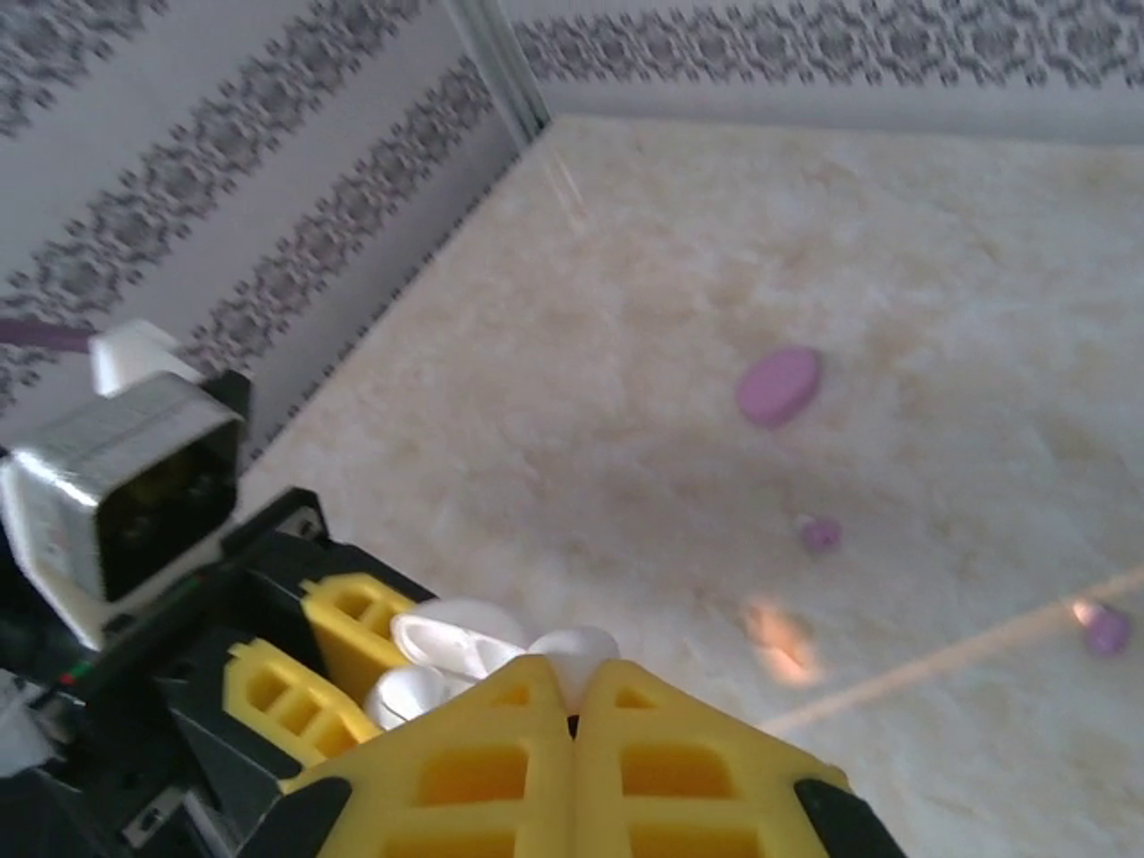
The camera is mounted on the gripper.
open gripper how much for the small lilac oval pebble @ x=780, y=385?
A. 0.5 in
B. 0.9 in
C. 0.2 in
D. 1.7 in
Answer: D
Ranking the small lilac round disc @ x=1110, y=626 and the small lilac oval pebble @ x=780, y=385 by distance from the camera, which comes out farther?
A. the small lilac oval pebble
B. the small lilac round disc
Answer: A
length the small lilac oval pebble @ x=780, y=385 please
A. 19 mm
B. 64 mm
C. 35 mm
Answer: B
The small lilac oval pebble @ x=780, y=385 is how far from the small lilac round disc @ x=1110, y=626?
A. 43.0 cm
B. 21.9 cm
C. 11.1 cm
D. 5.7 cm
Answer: B
